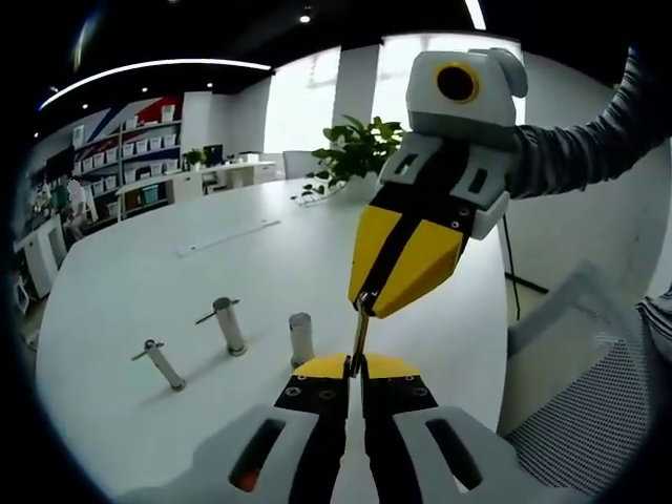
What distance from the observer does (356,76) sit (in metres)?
2.27

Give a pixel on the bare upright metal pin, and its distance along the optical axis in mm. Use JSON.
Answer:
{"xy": [301, 338], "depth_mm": 180}

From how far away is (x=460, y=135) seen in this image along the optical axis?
0.386 ft

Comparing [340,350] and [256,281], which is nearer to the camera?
[340,350]

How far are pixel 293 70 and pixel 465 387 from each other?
4.72 metres

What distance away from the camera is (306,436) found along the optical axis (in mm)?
46

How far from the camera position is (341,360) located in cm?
10.2

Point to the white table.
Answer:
(127, 264)

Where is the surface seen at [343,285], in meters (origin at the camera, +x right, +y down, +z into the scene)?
(-0.009, 0.044, 0.347)

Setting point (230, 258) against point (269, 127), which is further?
point (269, 127)

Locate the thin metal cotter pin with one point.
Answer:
(359, 329)

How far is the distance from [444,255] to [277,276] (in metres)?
0.31

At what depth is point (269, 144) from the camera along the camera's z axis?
3.80 metres

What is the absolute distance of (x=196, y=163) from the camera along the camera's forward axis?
242.0 centimetres

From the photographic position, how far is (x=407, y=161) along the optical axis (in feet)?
0.42

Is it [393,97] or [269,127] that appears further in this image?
[269,127]

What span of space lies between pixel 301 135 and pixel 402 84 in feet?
6.26

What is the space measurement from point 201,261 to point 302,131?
11.935 ft

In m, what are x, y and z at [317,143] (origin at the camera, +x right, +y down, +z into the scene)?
(-0.510, -1.806, 3.166)

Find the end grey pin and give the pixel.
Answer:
(161,362)

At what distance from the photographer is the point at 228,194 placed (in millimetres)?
897
